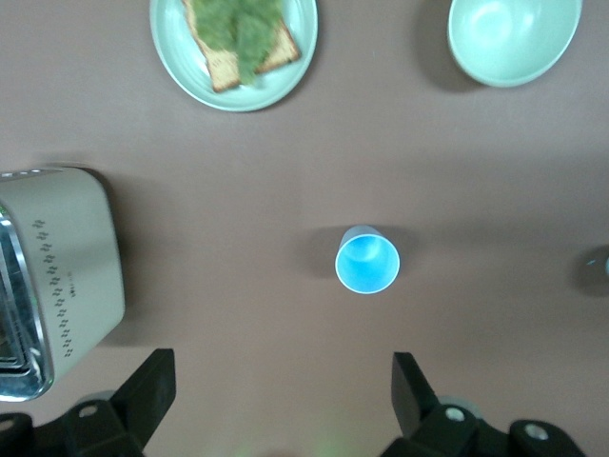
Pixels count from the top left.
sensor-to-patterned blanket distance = Not visible
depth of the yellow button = Not in this picture
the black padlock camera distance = No black padlock visible
